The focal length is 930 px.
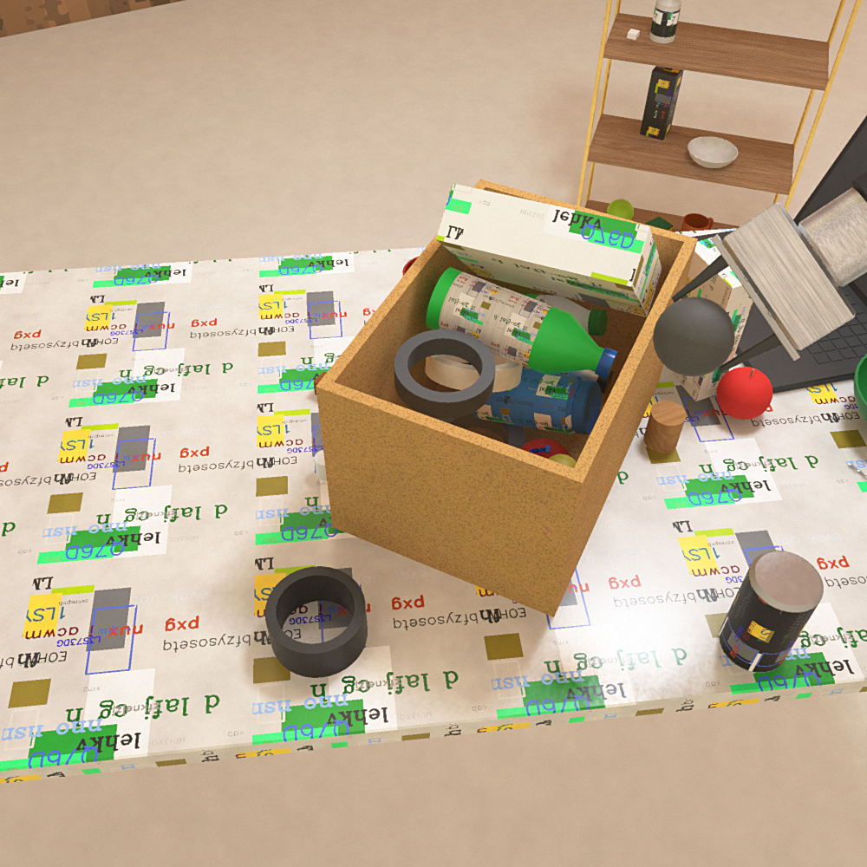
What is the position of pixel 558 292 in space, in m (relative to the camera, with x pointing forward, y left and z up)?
(1.051, -0.142, 0.160)

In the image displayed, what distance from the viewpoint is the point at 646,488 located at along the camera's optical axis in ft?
3.48

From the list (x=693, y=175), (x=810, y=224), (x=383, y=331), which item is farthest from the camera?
(x=693, y=175)

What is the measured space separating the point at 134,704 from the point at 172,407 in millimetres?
389

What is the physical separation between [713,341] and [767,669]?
1.160 feet

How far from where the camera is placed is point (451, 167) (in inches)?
118.71

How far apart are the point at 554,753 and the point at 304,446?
3.046 ft

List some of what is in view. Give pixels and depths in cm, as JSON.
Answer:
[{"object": "can", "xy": [770, 610], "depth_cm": 82.9}]

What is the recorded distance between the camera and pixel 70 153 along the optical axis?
3.04 meters

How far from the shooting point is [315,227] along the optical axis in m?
2.79

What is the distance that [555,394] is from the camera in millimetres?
1007

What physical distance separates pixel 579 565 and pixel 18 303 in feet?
2.73

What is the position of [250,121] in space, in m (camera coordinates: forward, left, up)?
(3.190, 0.629, 1.074)

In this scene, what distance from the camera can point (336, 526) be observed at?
1.01m

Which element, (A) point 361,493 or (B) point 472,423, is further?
(B) point 472,423

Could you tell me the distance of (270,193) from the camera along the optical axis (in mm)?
2905

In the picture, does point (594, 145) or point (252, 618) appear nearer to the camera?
point (252, 618)

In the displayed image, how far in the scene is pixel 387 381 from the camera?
98.9cm
